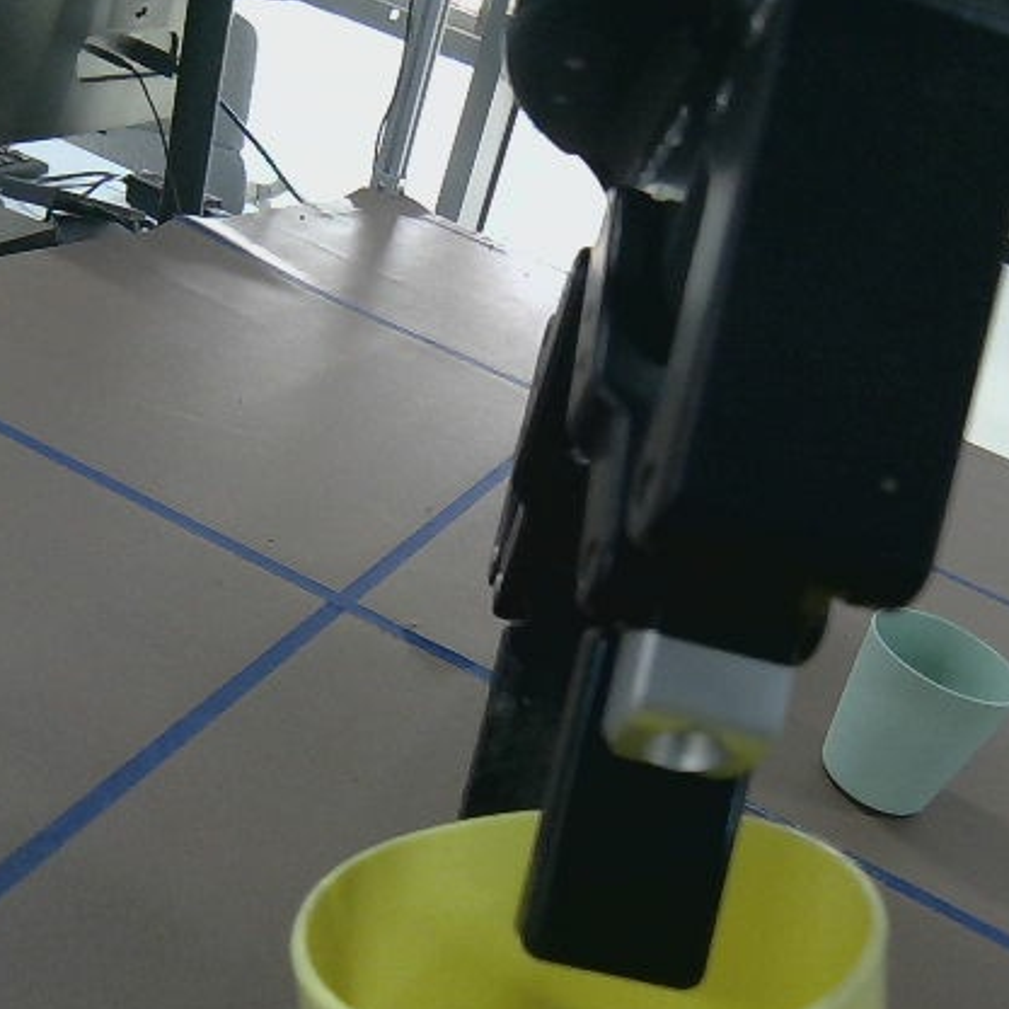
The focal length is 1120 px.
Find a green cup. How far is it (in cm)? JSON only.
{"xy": [930, 690], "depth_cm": 52.5}
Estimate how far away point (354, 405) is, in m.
0.793
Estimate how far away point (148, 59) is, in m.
1.022
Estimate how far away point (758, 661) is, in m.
0.122
